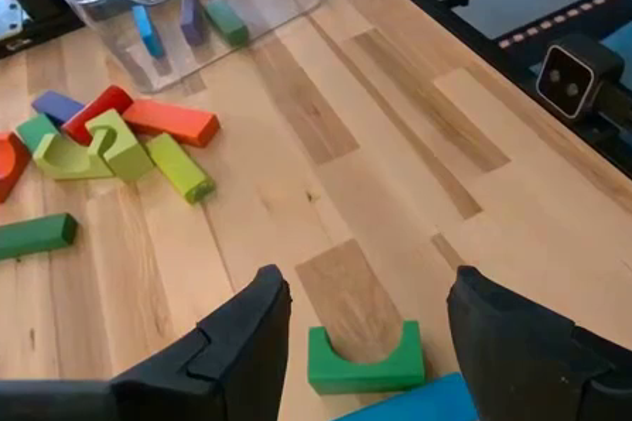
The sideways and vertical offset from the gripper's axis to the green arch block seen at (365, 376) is 1.0 centimeters to the right and 10.3 centimeters down.
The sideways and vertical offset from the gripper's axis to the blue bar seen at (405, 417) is 3.0 centimeters to the right and 12.2 centimeters down.
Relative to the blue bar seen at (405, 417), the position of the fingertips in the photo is higher.
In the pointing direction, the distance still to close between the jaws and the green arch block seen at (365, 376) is 9.4 centimeters.
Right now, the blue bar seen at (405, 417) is 15.2 centimeters from the gripper tips.
